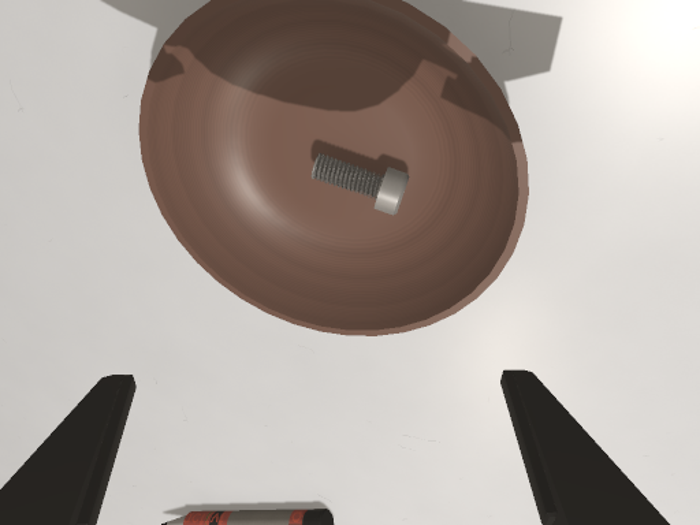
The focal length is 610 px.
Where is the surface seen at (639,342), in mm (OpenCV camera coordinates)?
(116, 32, 243)

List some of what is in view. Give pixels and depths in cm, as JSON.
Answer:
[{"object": "bowl", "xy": [353, 105], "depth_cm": 20.8}, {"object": "bolt", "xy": [362, 181], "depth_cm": 21.2}]

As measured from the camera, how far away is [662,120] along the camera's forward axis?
0.621ft

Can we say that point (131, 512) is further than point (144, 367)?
Yes

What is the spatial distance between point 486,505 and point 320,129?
0.233m

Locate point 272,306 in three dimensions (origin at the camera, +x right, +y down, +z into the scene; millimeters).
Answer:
(-31, 18, 244)

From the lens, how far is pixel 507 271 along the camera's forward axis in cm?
23.8

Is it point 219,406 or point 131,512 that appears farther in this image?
point 131,512

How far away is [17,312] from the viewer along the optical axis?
33.6cm

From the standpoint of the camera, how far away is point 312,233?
244mm

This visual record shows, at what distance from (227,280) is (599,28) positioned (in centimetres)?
15.6

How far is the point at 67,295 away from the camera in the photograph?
316 millimetres

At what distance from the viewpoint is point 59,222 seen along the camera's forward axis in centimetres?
28.4

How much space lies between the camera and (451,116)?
0.198 m

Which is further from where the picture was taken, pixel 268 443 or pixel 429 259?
pixel 268 443

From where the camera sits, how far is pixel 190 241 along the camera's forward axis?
0.765ft

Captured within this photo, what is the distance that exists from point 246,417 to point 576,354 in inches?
7.19

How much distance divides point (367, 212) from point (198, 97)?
0.241ft
